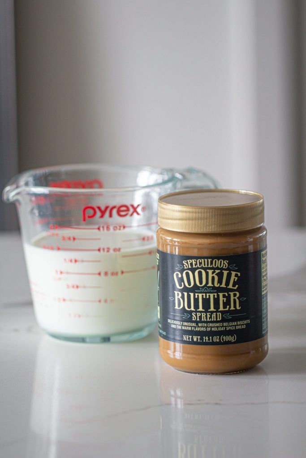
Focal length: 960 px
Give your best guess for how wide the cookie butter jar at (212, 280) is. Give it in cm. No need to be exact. 7 cm.
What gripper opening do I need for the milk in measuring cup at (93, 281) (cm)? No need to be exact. 9 cm.
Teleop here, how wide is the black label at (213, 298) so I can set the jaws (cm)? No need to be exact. 7 cm.
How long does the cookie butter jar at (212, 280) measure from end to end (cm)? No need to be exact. 12 cm.
